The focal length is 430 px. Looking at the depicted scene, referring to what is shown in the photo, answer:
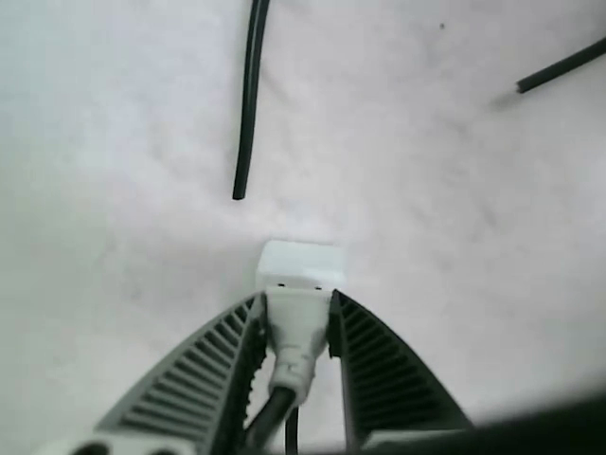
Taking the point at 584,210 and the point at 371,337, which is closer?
the point at 371,337

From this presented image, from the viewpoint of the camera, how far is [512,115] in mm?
128

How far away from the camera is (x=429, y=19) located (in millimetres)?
113

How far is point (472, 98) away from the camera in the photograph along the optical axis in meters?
0.12

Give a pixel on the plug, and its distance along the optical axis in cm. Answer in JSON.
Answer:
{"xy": [294, 331], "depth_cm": 11.9}

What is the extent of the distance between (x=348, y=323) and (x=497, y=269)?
0.243ft

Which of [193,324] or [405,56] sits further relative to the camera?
[193,324]

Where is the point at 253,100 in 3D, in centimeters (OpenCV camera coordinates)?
(-1.1, -3.4, 12.1)

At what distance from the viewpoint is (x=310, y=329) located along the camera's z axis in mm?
120

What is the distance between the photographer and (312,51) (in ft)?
0.38

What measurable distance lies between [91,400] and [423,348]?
144 millimetres

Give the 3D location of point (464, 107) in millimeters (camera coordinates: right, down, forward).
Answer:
(50, -34, 126)

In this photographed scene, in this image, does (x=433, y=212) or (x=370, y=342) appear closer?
(x=370, y=342)

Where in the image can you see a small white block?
[301,263]

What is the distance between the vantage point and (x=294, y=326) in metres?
0.12

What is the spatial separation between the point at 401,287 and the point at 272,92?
0.09 metres

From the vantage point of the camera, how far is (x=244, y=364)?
3.97 inches

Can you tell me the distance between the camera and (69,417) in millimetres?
194

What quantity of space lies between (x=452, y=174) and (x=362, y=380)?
0.07 meters
